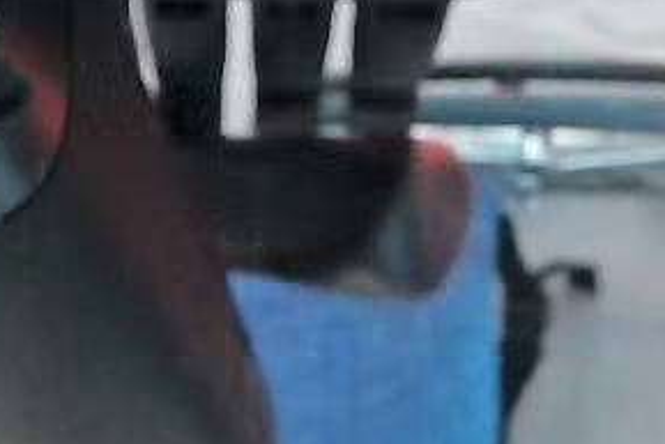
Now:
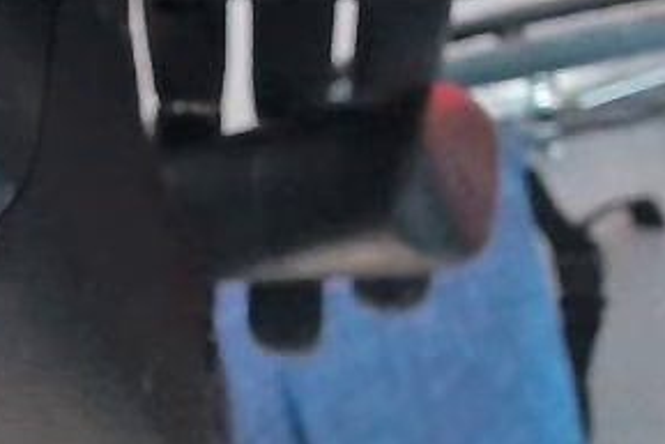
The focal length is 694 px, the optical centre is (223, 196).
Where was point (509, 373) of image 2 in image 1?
[442, 400]
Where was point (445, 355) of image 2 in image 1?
[383, 369]
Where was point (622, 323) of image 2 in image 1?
[564, 384]
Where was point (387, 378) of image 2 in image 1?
[324, 378]
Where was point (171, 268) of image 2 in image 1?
on the gripper
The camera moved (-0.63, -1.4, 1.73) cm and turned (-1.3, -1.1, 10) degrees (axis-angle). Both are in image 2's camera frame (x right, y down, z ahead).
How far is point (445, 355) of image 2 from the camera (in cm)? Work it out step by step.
In image 1: (383, 369)
Lens distortion: small
Corrected for the turn = (383, 369) rotated by (1.3, 1.1, -10) degrees = (423, 322)
Shift in y = 322 - 355 = -33 px
Pixels from centre = 322 - 196 = 126 px
Depth = (focal length * move down - pixels from centre * move ahead) / shift = (694 * (-1.4) - 126 * 1.73) / (-33) = (-971.6 - 217.98) / (-33) = -1189.58 / (-33) = 36.0 cm
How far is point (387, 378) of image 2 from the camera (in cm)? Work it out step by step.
In image 1: (324, 378)
Lens distortion: small
Corrected for the turn = (324, 378) rotated by (1.3, 1.1, -10) degrees = (366, 341)
Shift in y = 341 - 378 = -37 px
Pixels from centre = 341 - 196 = 145 px
Depth = (focal length * move down - pixels from centre * move ahead) / shift = (694 * (-1.4) - 145 * 1.73) / (-37) = (-971.6 - 250.85) / (-37) = -1222.45 / (-37) = 33.0 cm
